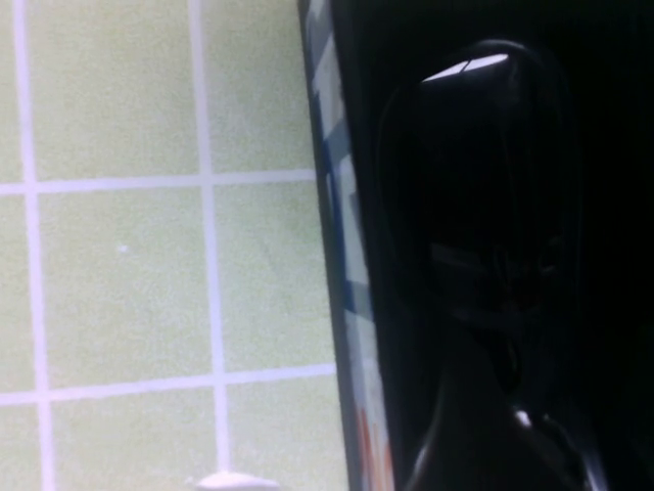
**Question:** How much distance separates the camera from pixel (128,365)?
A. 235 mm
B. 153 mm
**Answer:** B

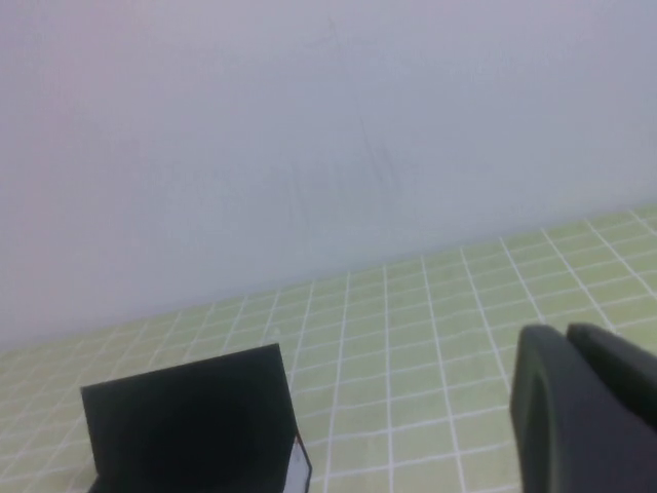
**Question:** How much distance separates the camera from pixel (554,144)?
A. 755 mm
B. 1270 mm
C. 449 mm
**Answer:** A

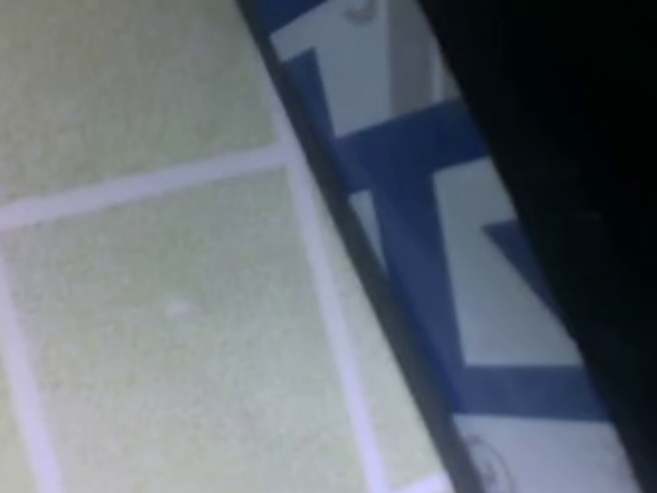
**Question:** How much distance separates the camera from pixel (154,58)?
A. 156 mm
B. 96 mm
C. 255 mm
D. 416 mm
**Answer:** A

